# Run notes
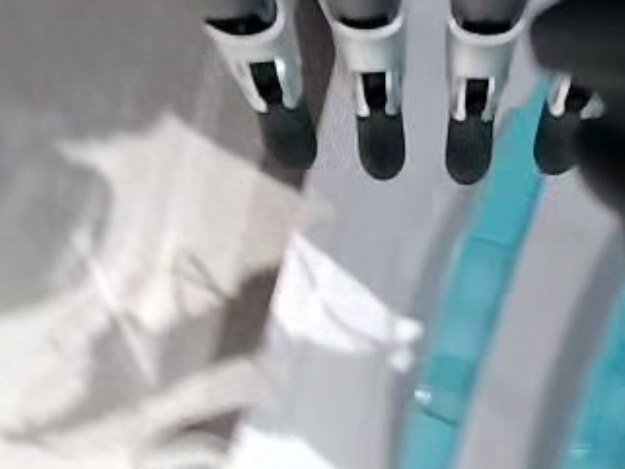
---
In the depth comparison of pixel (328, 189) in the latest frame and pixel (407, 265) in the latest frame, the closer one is pixel (407, 265) in the latest frame.
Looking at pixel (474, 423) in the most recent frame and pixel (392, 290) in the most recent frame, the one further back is pixel (392, 290) in the most recent frame.
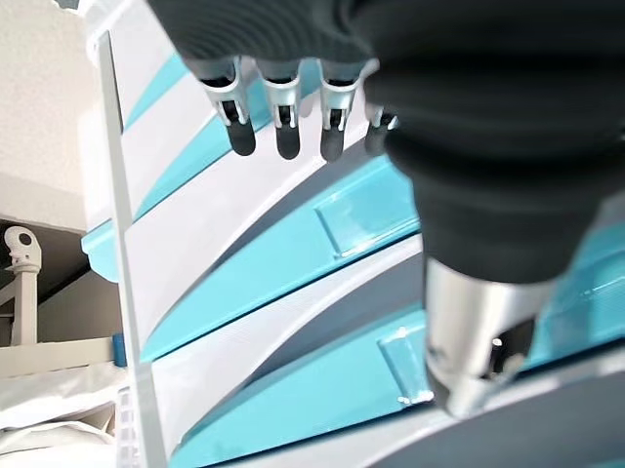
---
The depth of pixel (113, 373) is 0.98 m.
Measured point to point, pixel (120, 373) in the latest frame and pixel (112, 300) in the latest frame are 0.28 m apart.
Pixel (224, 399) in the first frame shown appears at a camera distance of 0.60 m.
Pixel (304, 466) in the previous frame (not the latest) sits 0.38 m from the camera.
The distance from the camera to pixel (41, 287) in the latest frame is 1.17 m.
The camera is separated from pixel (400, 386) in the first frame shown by 0.32 m.
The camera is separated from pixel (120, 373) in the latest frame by 1.00 m.
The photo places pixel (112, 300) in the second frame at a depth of 1.14 m.
